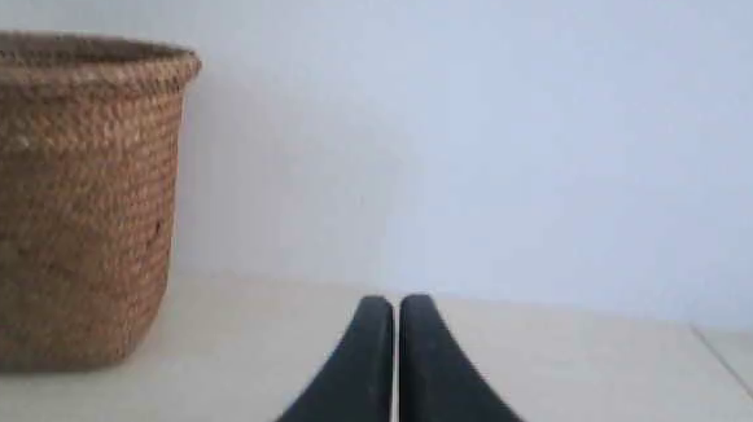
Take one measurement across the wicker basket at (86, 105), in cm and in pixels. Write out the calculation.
True size ≈ 30.7 cm
Opposite edges: (95, 38), (95, 366)
Size in pixels = 366 − 38 = 328 px
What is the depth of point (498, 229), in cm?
68.6
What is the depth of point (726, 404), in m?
0.567
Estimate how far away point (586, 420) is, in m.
0.522
